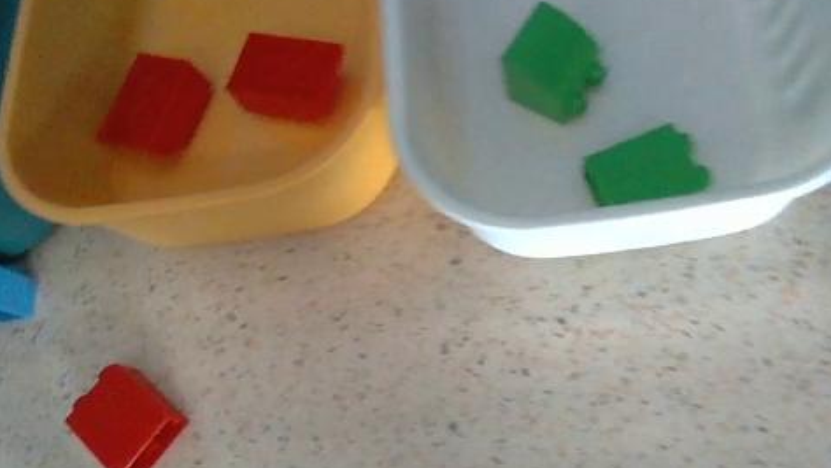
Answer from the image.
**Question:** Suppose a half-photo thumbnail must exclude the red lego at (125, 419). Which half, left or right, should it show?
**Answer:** right

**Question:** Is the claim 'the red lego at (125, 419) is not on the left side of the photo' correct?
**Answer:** no

